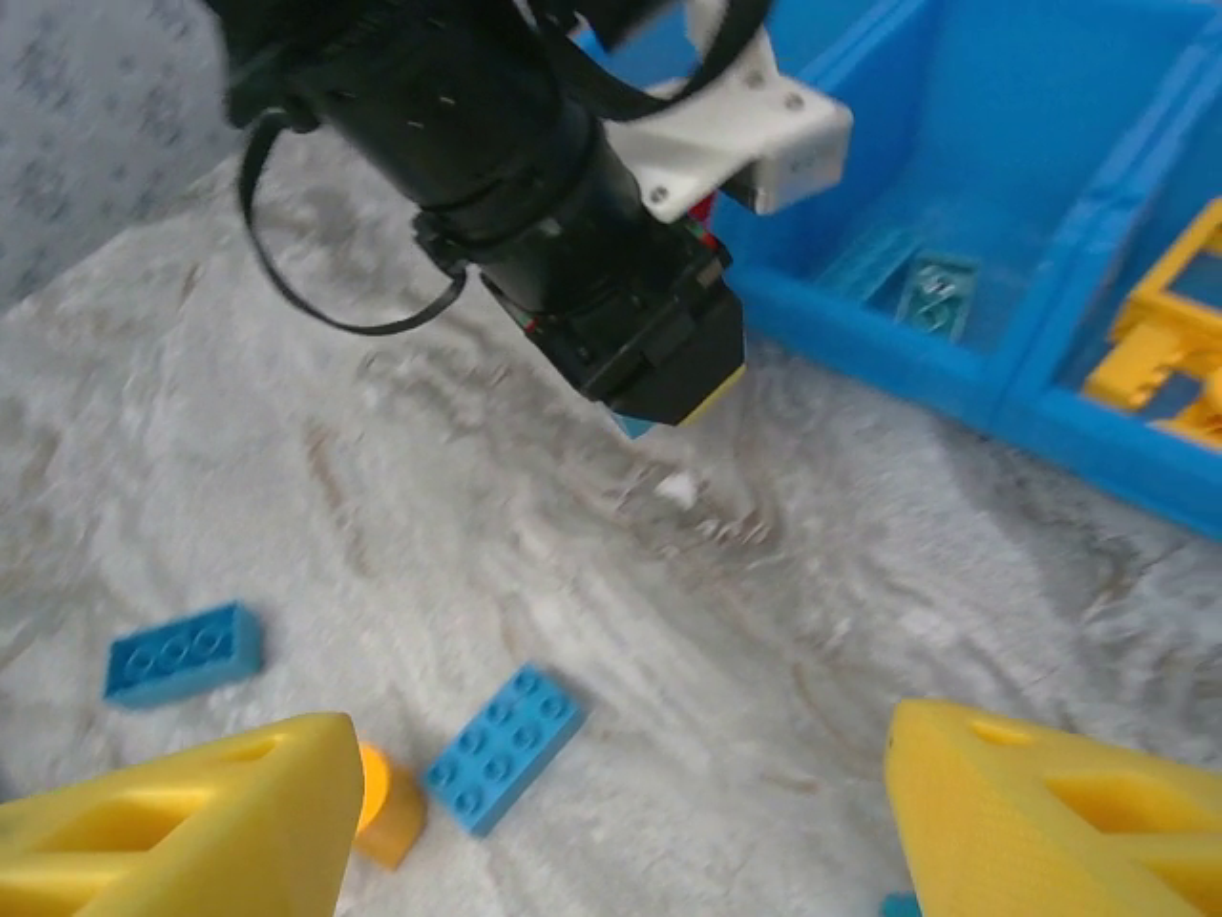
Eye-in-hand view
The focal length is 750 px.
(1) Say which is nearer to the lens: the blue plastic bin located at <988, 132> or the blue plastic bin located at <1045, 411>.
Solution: blue plastic bin located at <1045, 411>
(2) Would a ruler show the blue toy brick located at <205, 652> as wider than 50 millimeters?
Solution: no
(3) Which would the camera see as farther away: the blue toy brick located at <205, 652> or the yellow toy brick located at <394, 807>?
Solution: blue toy brick
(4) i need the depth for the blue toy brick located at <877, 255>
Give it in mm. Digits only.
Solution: 424
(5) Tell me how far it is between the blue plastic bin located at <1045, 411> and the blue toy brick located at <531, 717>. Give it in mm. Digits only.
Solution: 251
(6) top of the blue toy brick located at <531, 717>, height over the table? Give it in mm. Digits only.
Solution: 23
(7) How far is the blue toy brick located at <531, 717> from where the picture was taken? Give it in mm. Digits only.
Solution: 307
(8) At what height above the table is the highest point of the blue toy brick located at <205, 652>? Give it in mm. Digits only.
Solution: 22
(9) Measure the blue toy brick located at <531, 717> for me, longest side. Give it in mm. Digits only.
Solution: 64
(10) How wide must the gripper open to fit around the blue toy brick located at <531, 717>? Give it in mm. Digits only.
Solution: 33
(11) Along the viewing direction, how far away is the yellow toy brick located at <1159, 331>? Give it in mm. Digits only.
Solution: 354
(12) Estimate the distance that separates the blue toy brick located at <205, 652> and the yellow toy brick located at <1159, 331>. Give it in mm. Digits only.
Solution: 477
